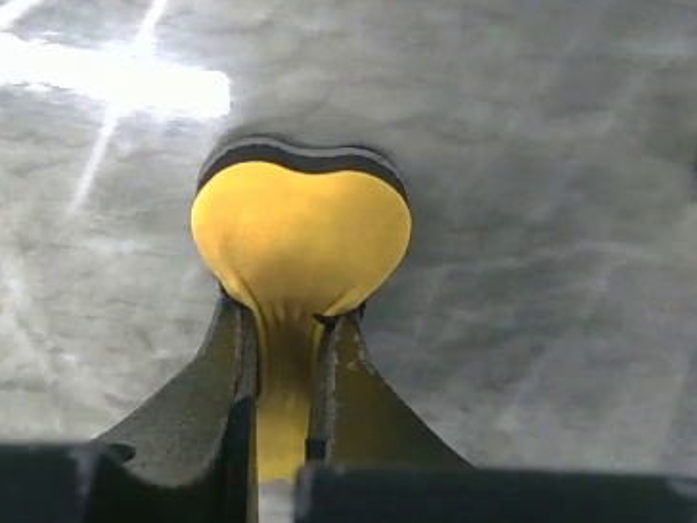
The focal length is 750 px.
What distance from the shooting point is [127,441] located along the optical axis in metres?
0.079

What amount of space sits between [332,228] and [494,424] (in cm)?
7.3

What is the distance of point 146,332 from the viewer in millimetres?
163

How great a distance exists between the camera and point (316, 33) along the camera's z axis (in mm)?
134

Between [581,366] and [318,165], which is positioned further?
[581,366]

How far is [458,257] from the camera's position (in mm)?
154

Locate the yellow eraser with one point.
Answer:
(297,230)

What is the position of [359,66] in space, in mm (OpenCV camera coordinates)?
(2, -36, 136)

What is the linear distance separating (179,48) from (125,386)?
0.078m

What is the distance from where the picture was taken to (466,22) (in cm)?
13.3

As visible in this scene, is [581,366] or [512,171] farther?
[581,366]

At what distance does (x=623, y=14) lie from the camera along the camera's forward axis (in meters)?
0.132

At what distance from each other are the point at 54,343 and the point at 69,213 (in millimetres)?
33

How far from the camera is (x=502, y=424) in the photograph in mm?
174

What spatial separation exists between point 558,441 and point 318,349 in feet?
0.289

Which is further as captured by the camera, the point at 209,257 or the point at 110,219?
the point at 110,219

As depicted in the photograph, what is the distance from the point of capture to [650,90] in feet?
0.454

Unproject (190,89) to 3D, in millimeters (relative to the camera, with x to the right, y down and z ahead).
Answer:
(-30, -32, 138)
